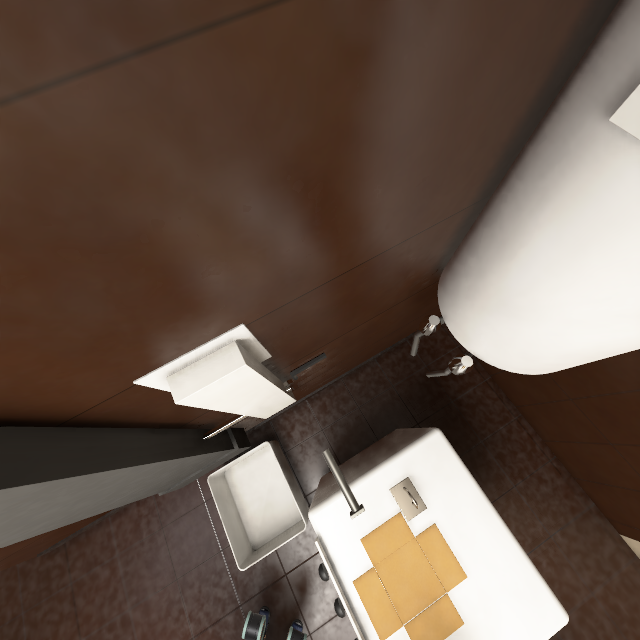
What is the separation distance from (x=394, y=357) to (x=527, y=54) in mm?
1862

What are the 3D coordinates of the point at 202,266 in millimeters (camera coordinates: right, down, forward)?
(-185, -84, 437)

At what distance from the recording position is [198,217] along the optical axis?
0.362 metres

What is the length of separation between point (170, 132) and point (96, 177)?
0.084 meters

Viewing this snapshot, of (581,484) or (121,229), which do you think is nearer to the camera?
(121,229)

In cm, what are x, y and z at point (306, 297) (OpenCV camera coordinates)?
(-3.4, -5.7, 71.1)

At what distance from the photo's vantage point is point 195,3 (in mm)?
211

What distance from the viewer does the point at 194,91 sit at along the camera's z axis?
254 millimetres

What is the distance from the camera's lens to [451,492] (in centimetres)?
106.9

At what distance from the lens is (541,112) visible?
22.27 inches

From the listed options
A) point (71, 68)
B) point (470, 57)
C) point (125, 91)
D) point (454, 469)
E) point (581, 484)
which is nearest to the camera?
point (71, 68)

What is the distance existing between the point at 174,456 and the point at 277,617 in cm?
146.3

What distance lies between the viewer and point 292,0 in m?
0.237

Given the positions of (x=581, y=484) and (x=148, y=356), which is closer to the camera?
(x=148, y=356)

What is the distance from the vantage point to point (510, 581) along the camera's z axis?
96.3 centimetres

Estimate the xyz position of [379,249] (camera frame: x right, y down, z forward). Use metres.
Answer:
(0.149, -0.177, 0.698)

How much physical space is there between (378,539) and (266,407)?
2.106 ft

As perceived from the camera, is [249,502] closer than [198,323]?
No

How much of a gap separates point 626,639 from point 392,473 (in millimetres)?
1792

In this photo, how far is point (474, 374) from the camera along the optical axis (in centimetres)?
204.9

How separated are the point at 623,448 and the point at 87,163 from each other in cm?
214.8

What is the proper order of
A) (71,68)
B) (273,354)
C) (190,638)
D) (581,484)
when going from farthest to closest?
(581,484) > (190,638) > (273,354) > (71,68)

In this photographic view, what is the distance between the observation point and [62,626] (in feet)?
5.431
